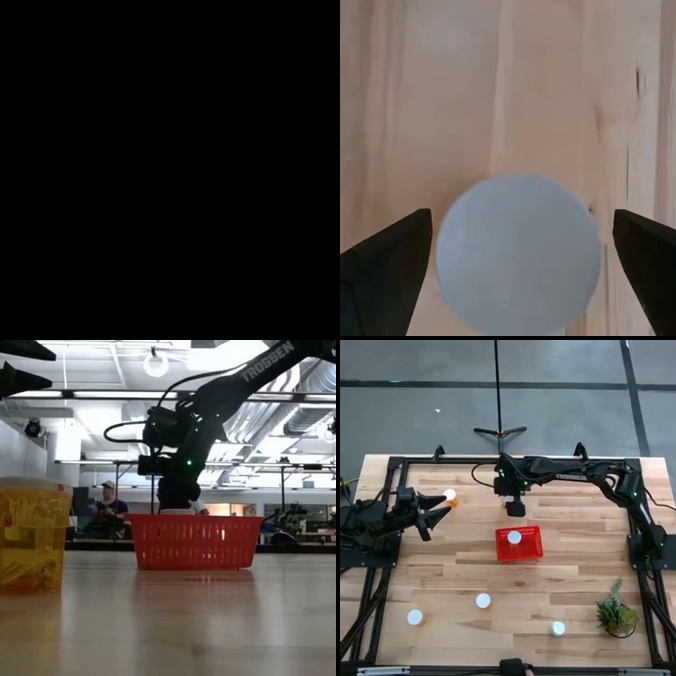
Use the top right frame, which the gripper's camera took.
gripper lateral delta to the pill bottle at x=518, y=251 (centimeters): left 0.5
